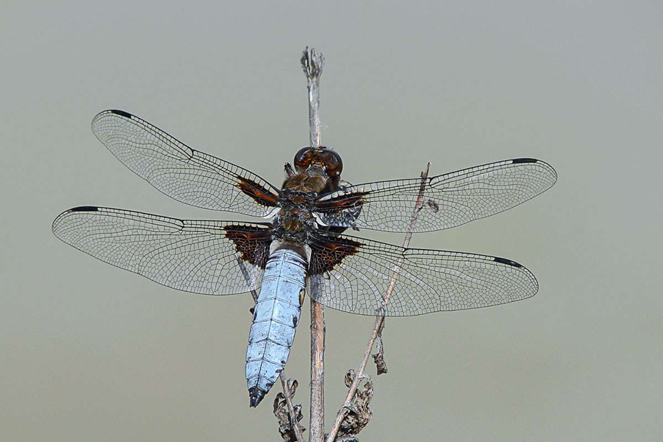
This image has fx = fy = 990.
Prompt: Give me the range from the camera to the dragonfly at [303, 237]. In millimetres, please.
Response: ~145 mm

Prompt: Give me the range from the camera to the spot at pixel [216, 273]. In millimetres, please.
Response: ~145 mm

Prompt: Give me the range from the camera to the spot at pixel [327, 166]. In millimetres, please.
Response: ~157 mm

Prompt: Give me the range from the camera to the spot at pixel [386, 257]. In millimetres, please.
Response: ~143 mm

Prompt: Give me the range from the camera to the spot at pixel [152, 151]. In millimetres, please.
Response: ~153 mm

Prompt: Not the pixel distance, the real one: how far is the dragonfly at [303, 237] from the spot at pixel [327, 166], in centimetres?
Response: ~1.6 cm

